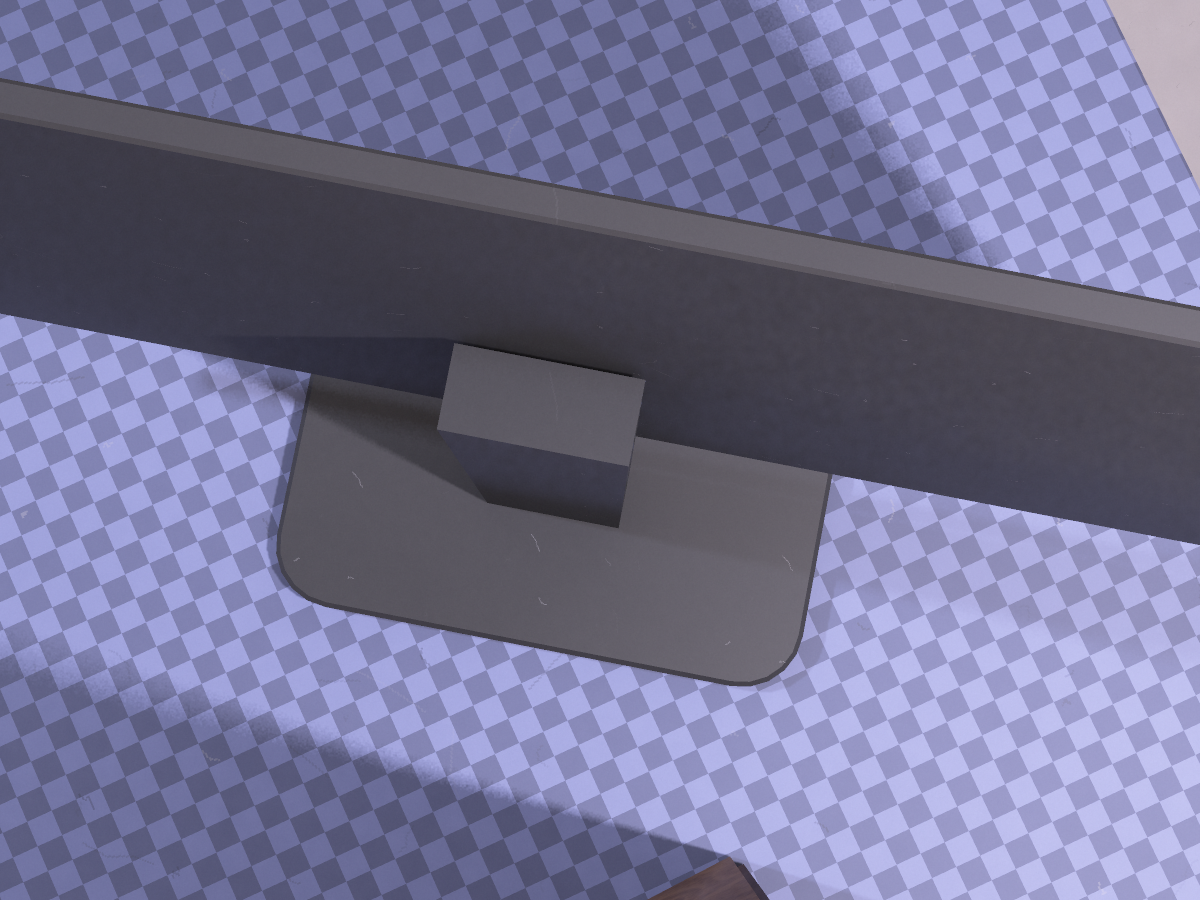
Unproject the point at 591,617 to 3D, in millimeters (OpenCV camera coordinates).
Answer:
(-3, 68, 846)

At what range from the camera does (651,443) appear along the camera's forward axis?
0.85 m

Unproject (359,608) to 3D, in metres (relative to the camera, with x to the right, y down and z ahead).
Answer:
(-0.098, 0.065, 0.846)

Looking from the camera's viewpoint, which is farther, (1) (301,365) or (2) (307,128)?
(2) (307,128)

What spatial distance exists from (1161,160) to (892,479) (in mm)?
245

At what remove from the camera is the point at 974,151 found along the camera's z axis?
87.6 cm

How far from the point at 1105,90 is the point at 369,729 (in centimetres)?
41.0

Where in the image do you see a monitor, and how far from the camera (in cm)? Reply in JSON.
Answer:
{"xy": [576, 372], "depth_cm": 58.4}

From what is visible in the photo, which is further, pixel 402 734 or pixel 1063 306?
pixel 402 734

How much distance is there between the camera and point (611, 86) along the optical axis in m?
0.88

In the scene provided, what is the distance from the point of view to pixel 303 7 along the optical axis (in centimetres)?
88.2

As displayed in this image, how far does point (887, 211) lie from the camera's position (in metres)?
0.87

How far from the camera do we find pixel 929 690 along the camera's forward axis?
0.85 meters

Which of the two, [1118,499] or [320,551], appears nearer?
[1118,499]

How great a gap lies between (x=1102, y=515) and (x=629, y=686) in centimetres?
22.9

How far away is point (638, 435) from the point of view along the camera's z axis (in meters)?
0.74

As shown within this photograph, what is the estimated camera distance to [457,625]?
2.774 ft

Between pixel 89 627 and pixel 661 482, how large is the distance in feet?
0.80
